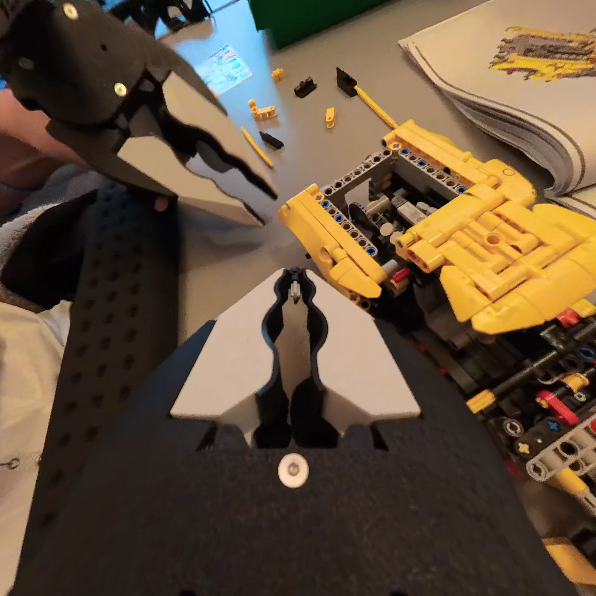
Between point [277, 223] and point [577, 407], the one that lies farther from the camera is point [277, 223].
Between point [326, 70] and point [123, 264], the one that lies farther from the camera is point [326, 70].
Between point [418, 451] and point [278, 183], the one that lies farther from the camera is point [278, 183].
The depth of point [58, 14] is 14.1cm.
